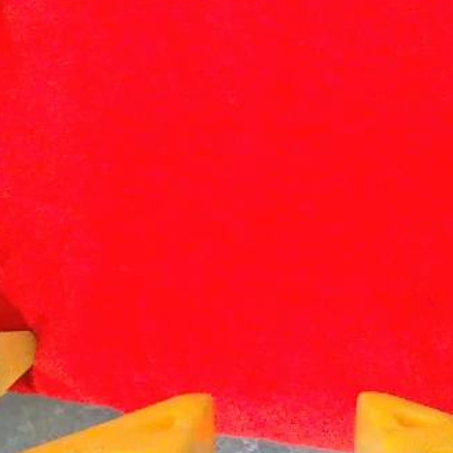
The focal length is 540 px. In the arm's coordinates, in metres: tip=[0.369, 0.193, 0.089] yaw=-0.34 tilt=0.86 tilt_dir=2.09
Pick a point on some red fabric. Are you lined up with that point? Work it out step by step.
Red fabric: pixel (245, 210)
Spot straight below the gripper: (436, 363)
Error right in the picture: about -0.067 m
Error up in the picture: about 0.042 m
Picture right, in the arm's axes = (cos(yaw), sin(yaw)) = (cos(-0.34), sin(-0.34)) = (0.943, -0.333)
Picture up, in the arm's axes = (-sin(yaw), cos(yaw)) = (0.333, 0.943)
Move = error right * picture right + error up * picture up = -0.067 * (0.943, -0.333) + 0.042 * (0.333, 0.943) = (-0.049, 0.062) m
New position = tip + move = (0.369, 0.193) + (-0.049, 0.062) = (0.320, 0.255) m
Length of the move = sqrt((-0.049)^2 + 0.062^2) = 0.079 m
Lined up (within 0.02 m)? 0.079 >= 0.02, so no
